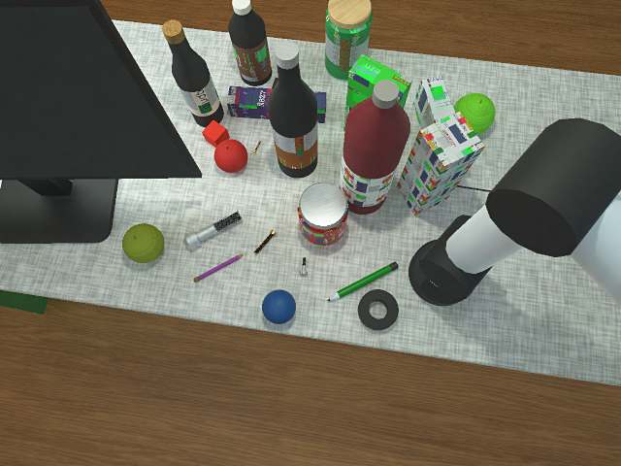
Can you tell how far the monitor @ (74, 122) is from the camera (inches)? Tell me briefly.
Looks like 22.3 inches.

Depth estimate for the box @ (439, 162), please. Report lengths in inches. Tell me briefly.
24.5 inches or so.

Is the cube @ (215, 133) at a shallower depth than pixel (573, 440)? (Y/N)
Y.

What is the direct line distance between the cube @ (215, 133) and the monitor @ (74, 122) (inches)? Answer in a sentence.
It's about 11.6 inches.

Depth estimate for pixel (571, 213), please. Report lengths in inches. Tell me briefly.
About 13.9 inches from the camera.

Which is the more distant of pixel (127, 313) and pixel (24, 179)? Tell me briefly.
Probably pixel (127, 313).

